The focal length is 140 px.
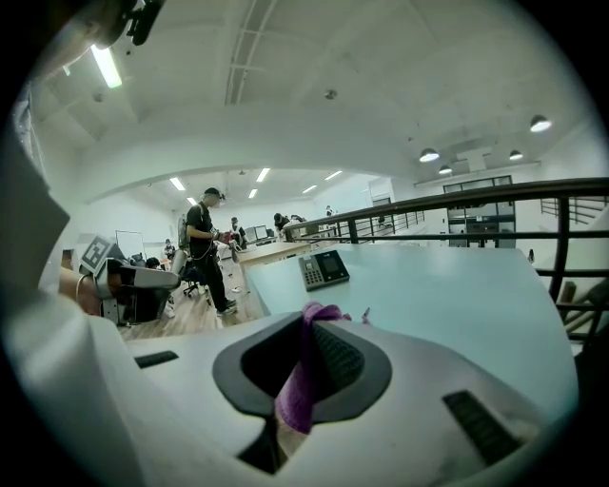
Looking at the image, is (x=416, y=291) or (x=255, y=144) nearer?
(x=416, y=291)

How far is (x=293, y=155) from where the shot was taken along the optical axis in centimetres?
252.4

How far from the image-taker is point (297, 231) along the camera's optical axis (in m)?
2.55

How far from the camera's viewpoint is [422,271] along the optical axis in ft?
1.35

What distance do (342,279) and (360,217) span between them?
0.80m

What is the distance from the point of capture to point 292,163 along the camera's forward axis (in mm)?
2534

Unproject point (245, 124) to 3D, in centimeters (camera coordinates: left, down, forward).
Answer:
(105.6, -203.8, 201.4)

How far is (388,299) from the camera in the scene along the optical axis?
32.4 centimetres

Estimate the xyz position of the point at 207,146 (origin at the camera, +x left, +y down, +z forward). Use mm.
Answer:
(1549, -1482, 1766)

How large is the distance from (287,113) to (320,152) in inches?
41.93

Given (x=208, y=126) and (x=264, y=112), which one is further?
(x=264, y=112)

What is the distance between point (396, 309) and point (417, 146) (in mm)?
5469

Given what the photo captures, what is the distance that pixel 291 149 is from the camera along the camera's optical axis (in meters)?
2.49

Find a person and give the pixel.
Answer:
[205,248]

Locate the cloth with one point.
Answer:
(302, 376)

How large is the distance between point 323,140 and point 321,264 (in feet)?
10.57

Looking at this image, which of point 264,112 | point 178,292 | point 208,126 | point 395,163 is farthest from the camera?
point 395,163

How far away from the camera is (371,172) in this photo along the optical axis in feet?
12.14

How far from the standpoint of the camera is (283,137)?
2374mm
